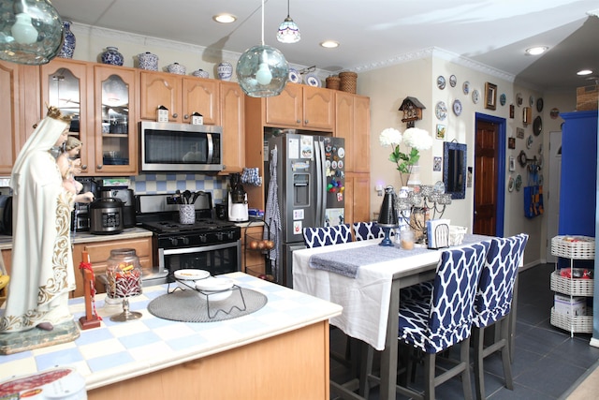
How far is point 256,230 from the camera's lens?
3939 mm

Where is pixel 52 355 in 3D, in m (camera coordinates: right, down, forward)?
(-0.68, 0.43, 1.18)

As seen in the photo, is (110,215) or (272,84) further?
(110,215)

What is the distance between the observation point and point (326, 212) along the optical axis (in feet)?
13.9

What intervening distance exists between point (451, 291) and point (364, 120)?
9.89ft

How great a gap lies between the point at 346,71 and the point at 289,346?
13.0ft

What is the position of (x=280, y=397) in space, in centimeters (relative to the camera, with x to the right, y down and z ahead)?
(-7, 68, 148)

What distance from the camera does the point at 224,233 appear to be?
3.64m

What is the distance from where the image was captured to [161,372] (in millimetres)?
1213

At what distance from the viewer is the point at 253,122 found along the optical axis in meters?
4.06

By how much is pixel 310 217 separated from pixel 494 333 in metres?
1.81

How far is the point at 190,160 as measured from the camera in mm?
3809

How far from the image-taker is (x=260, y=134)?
398 cm

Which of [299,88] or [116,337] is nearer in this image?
[116,337]

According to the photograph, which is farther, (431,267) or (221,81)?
(221,81)

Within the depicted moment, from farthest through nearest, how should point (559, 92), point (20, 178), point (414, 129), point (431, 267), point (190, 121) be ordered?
point (559, 92) → point (190, 121) → point (414, 129) → point (431, 267) → point (20, 178)

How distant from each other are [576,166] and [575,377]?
1.92 m

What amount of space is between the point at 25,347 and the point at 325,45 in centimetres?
363

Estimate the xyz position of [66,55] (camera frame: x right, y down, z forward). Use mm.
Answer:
(-1770, -1097, 3285)

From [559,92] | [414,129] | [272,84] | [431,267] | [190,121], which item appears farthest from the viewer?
[559,92]

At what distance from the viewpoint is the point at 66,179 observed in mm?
1351

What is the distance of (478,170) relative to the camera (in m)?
5.18

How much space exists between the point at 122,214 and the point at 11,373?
2345 mm
